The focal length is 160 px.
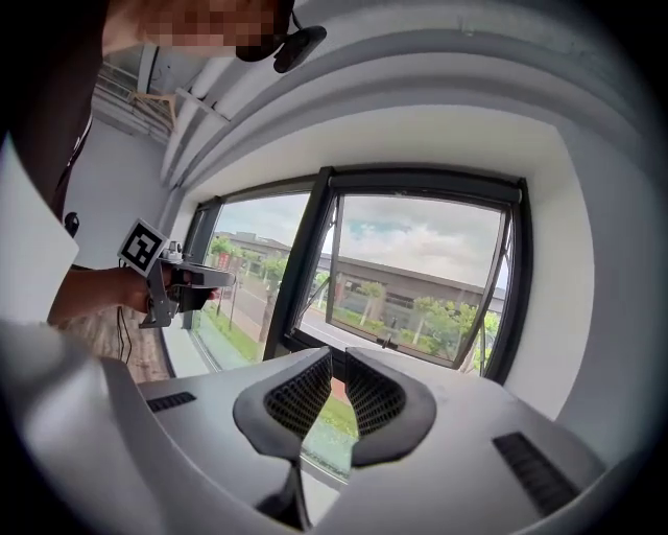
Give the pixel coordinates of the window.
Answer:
(418, 277)

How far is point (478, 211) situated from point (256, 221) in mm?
1344

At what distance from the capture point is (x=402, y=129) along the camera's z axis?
0.375 metres

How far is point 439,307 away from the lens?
0.641 meters

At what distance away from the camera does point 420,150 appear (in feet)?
1.436

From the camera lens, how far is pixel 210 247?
1.508 meters

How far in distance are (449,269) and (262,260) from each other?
105.5 cm

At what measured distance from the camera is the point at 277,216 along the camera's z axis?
967mm

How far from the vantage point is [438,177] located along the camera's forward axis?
46.2 cm

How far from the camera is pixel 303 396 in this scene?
6.9cm

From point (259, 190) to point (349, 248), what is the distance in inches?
33.26

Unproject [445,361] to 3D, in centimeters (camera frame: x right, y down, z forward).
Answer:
(53.7, 44.9, 62.5)

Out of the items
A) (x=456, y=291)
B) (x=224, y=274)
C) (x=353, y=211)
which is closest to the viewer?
(x=224, y=274)

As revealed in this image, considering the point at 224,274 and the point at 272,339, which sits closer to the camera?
the point at 224,274

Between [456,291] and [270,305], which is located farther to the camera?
[270,305]

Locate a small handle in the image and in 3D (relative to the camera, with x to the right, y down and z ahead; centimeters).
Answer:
(388, 342), at (26.5, 36.6, 74.1)

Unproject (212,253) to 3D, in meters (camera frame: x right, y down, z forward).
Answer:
(-1.376, -0.189, 1.469)

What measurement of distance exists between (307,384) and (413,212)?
747mm

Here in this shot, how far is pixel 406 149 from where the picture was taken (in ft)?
1.495
